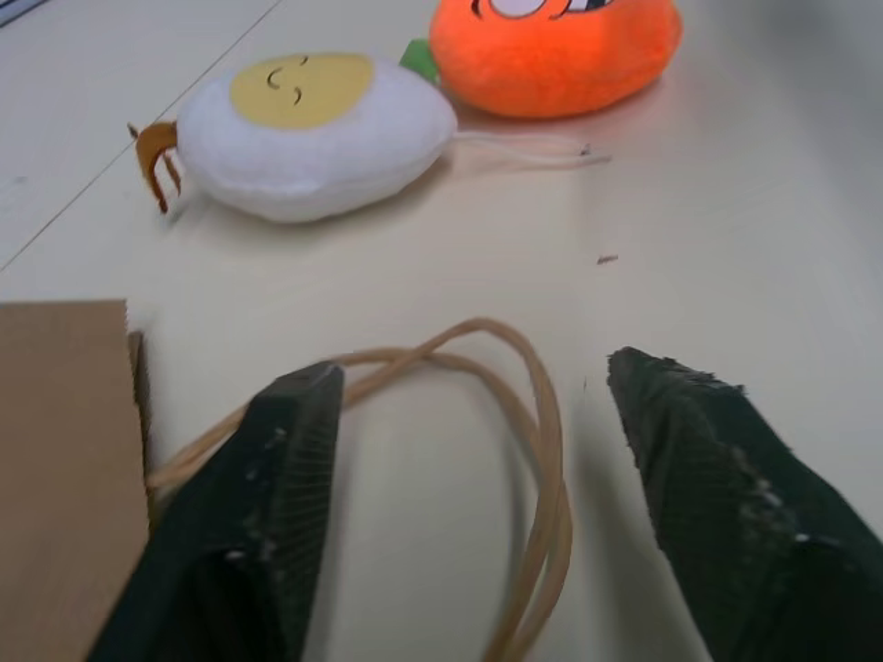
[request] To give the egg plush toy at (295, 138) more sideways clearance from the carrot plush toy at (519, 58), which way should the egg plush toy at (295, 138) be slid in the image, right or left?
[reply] left
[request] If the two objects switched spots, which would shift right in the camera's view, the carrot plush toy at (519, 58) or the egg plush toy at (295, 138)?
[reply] the egg plush toy
